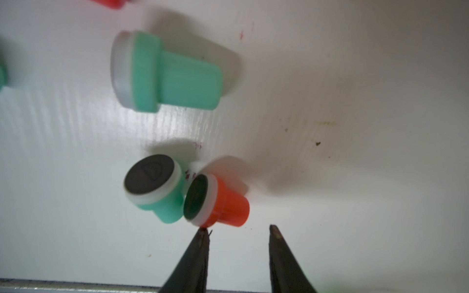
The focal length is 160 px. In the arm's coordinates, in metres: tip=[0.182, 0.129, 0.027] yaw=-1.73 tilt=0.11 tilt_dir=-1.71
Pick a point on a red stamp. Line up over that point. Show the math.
Red stamp: pixel (223, 203)
Going straight down, the gripper lands at: (237, 224)
Error right in the image ≈ -0.007 m
Error up in the image ≈ 0.020 m
Image right, in the arm's axes = (cos(yaw), sin(yaw)) = (cos(-1.73), sin(-1.73)) = (-0.159, -0.987)
Image up, in the arm's axes = (-sin(yaw), cos(yaw)) = (0.987, -0.159)
Move = error right * image right + error up * image up = -0.007 * (-0.159, -0.987) + 0.020 * (0.987, -0.159) = (0.021, 0.004) m
Target = tip + move = (0.182, 0.129) + (0.021, 0.004) = (0.203, 0.133) m
Length of the move = sqrt(0.021^2 + 0.004^2) = 0.021 m
Already lined up (within 0.02 m)? 0.021 >= 0.02, so no
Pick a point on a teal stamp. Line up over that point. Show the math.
Teal stamp: pixel (154, 187)
Going straight down, the gripper lands at: (237, 224)
Error right in the image ≈ -0.039 m
Error up in the image ≈ 0.037 m
Image right, in the arm's axes = (cos(yaw), sin(yaw)) = (cos(-1.73), sin(-1.73)) = (-0.159, -0.987)
Image up, in the arm's axes = (-sin(yaw), cos(yaw)) = (0.987, -0.159)
Move = error right * image right + error up * image up = -0.039 * (-0.159, -0.987) + 0.037 * (0.987, -0.159) = (0.043, 0.033) m
Target = tip + move = (0.182, 0.129) + (0.043, 0.033) = (0.225, 0.162) m
Length of the move = sqrt(0.043^2 + 0.033^2) = 0.054 m
Already lined up (within 0.02 m)? 0.054 >= 0.02, so no
